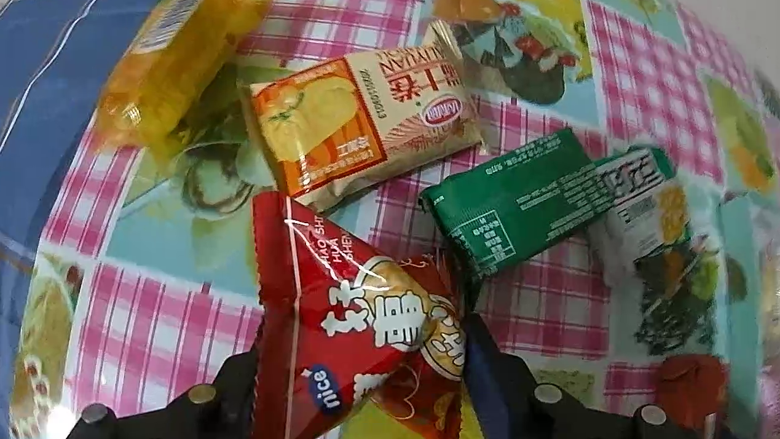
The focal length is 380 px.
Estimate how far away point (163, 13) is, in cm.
13.6
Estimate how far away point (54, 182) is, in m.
0.15
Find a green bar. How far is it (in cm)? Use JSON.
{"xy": [520, 203], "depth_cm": 13.5}
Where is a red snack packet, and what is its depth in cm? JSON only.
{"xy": [361, 331], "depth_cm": 9.3}
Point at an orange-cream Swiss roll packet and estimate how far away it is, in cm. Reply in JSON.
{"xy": [361, 123], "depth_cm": 13.9}
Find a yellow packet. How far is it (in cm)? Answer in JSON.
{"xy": [182, 62], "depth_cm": 13.5}
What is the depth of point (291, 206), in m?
0.10
